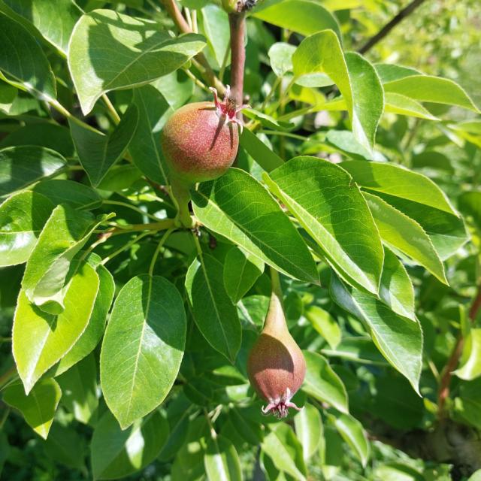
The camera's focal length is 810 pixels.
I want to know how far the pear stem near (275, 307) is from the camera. 330mm.
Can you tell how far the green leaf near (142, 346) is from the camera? 299mm.
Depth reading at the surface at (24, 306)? 285mm.
